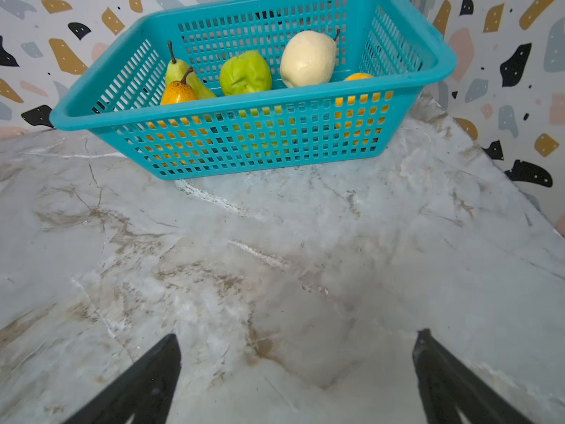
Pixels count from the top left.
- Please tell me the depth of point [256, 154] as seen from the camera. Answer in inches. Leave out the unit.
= 10.2
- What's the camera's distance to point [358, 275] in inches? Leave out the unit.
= 8.0
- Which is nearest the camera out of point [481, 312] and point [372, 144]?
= point [481, 312]
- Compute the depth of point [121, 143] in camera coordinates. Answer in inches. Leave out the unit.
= 9.3
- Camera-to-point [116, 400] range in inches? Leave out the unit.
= 2.6
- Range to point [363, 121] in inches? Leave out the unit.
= 8.7
